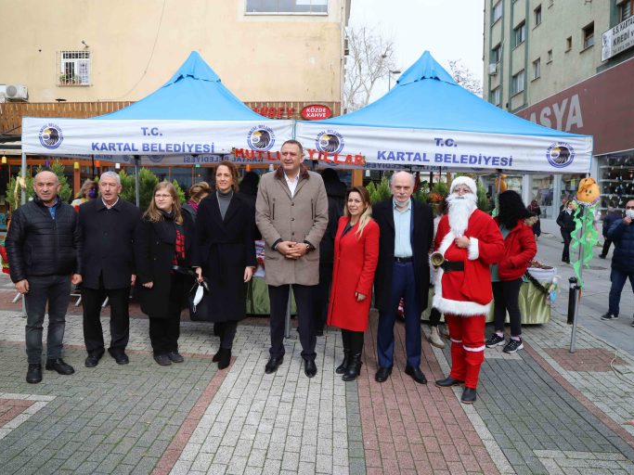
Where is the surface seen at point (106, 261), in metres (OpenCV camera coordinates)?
(-1.94, 0.22, 4.71)

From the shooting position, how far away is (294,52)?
17.0 meters

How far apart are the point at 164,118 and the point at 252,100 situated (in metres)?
11.4

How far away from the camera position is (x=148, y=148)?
19.6 ft

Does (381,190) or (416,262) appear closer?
(416,262)

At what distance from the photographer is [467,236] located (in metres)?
4.25

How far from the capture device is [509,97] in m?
27.9

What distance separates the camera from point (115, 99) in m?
17.6

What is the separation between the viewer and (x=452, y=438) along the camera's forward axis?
3.65m

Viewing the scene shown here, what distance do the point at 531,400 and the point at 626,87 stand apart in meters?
14.8

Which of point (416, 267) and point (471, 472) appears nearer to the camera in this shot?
point (471, 472)

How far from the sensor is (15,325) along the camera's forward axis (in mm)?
6270

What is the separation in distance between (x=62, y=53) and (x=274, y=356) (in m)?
17.0

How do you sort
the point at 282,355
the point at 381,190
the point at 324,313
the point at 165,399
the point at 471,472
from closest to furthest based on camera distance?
the point at 471,472, the point at 165,399, the point at 282,355, the point at 324,313, the point at 381,190

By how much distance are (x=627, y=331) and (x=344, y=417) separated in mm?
4973

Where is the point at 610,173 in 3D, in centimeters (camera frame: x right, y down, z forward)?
(987, -214, 1691)

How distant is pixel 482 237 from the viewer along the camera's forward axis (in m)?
4.22

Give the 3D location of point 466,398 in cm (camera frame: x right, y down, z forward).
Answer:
(126, 136, 426)

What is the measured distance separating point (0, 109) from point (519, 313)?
16.5 metres

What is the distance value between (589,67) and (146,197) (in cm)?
1736

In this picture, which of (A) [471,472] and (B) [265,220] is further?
(B) [265,220]

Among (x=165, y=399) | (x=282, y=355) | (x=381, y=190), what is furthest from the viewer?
(x=381, y=190)

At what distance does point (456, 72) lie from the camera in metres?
39.1
